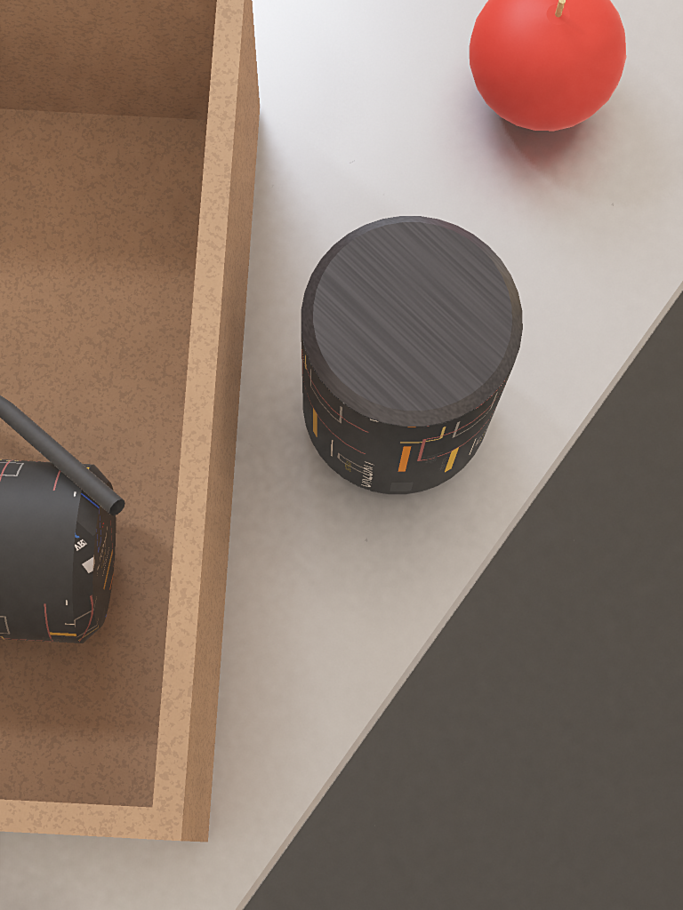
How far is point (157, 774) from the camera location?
0.464 meters

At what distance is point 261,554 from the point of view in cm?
60.3

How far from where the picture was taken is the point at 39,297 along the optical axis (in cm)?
62.4

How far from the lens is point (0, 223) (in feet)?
2.072

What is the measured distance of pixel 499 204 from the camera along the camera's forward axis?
0.640 meters

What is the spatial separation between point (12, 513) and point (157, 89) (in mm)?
191

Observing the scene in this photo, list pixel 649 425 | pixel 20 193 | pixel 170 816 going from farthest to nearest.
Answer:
pixel 649 425, pixel 20 193, pixel 170 816

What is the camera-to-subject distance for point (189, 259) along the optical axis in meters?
0.629

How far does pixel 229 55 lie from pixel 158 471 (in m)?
0.168

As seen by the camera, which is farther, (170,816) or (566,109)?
(566,109)

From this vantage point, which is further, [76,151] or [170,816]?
[76,151]

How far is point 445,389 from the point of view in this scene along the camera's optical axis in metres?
0.506

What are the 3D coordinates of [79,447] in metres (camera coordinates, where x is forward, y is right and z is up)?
(0.609, -0.103, 0.003)

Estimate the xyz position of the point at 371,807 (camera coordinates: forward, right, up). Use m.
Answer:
(1.401, 0.027, -0.319)

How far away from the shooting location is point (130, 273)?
627mm

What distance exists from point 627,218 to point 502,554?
0.843m

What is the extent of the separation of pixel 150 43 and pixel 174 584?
0.732 ft
